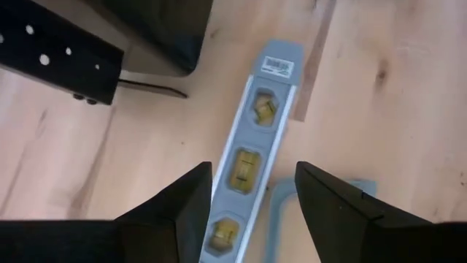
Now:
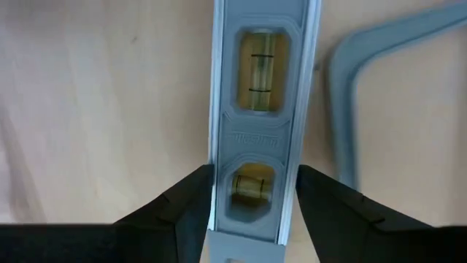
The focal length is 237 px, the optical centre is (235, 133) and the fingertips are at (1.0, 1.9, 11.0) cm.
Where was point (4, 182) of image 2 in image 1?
[77, 189]
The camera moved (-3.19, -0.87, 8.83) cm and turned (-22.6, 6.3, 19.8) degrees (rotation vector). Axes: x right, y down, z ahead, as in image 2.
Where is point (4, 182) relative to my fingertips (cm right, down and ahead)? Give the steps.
In image 1: (77, 189)
Lens distortion: small
Without the rotation = (77, 189) rotated by (22.6, -6.3, -19.8) degrees = (61, 152)
Shift in x = 61 - 4 = 57 px
Pixels from centre = 61 - 235 = -174 px
Depth = (focal length × move right - pixels from centre × move ahead) / shift = (237 × (-3.19) - (-174) × 8.83) / 57 = (-756.03 - (-1536.42)) / 57 = 780.39 / 57 = 13.7 cm
Right of the camera ≈ -13.5 cm
Down from the camera ≈ 2.9 cm
From the fingertips = (right, down, depth) - fingertips = (-13.5, 2.9, 13.7) - (1.0, 1.9, 11.0) = (-14.5, 1.0, 2.7) cm
Is that point where the fingertips would close? no
